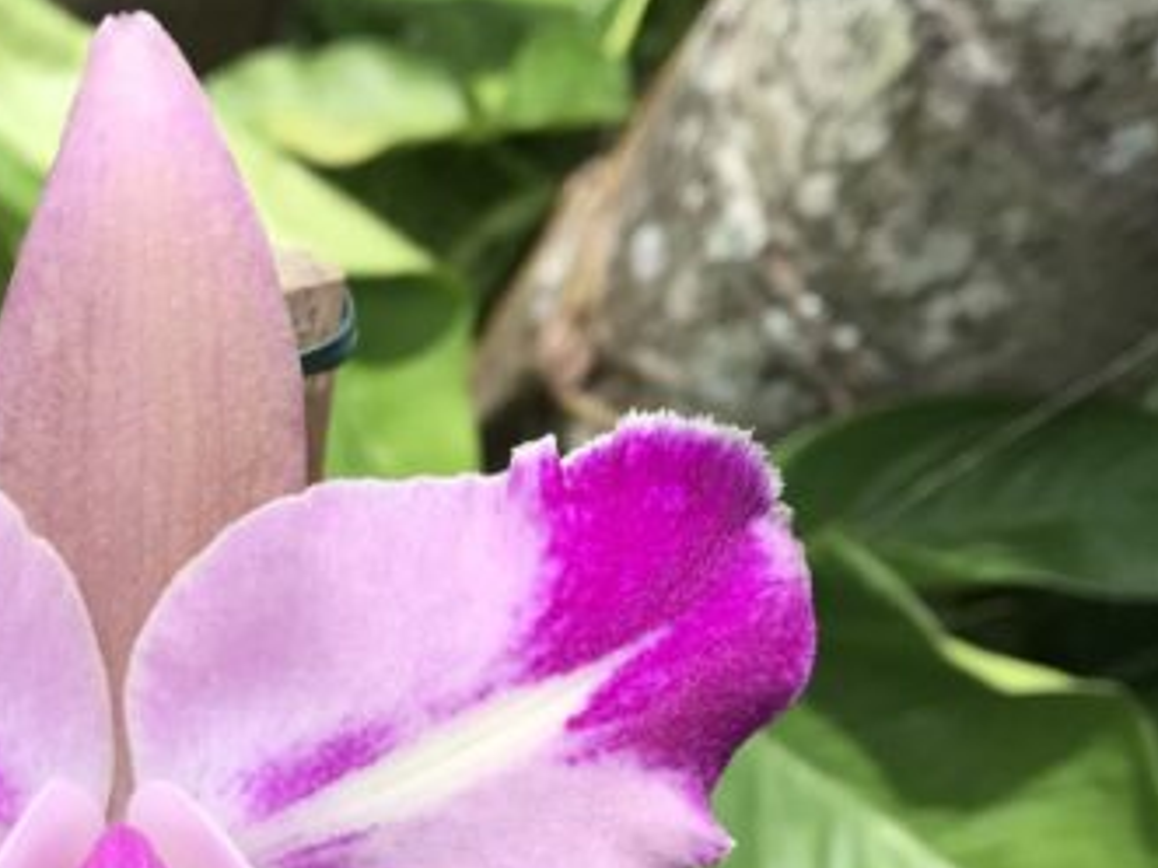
What's the actual width across the pale pink sepal seen at [141, 337]?
A: 59 mm
B: 128 mm
C: 12 mm
D: 27 mm

D

